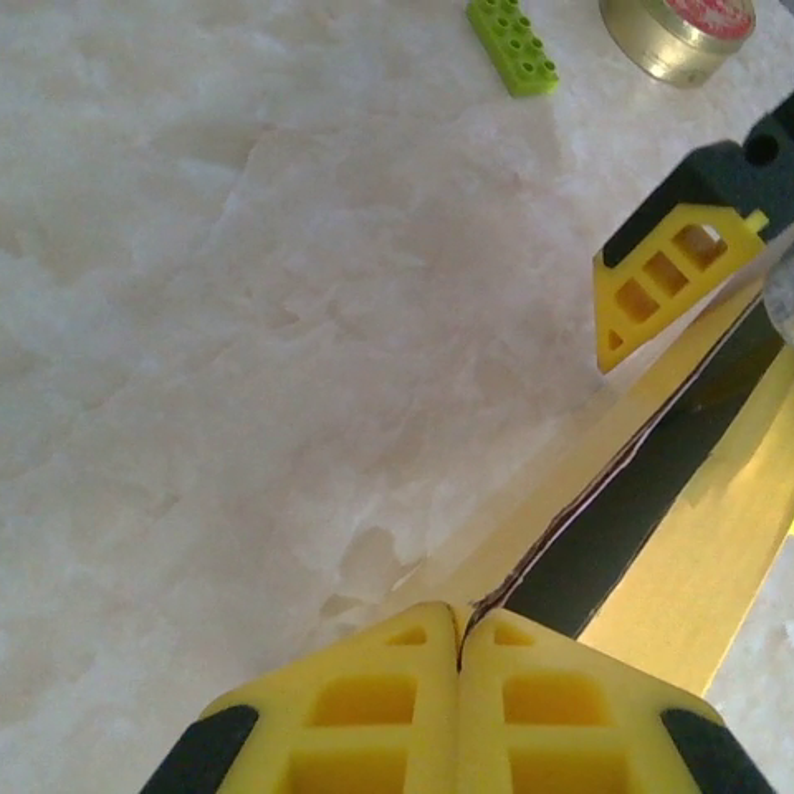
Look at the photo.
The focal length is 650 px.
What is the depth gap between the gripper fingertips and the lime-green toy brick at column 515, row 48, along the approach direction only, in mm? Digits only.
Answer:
347
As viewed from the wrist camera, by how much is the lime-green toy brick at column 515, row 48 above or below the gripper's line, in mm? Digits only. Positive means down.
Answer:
-91
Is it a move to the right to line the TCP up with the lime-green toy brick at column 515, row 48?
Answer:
Yes.
